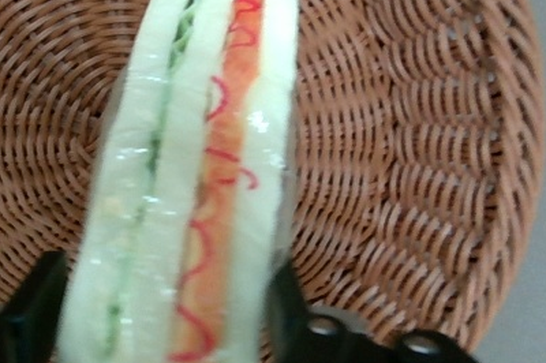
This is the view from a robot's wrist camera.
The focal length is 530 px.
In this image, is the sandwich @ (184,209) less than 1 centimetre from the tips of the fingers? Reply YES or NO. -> NO
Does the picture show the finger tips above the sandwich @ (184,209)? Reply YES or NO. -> NO
